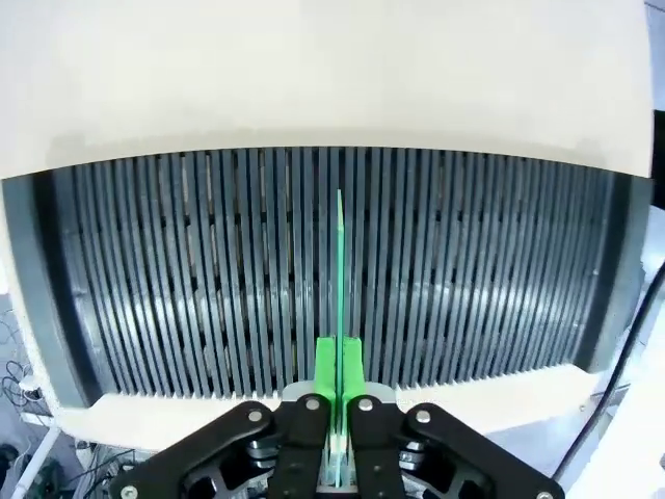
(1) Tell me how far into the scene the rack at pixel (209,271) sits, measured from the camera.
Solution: 229 millimetres from the camera.
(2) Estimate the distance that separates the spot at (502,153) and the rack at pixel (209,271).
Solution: roughly 222 millimetres
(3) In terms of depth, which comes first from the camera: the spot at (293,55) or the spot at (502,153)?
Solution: The spot at (293,55).
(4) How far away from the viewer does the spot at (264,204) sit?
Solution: 223 millimetres from the camera.
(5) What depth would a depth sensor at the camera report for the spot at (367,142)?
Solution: Roughly 235 millimetres from the viewpoint.
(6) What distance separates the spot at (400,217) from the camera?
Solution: It's 230 millimetres away.
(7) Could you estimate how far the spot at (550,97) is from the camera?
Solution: The depth is 234 millimetres.
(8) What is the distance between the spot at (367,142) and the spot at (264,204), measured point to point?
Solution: Straight line: 78 millimetres.
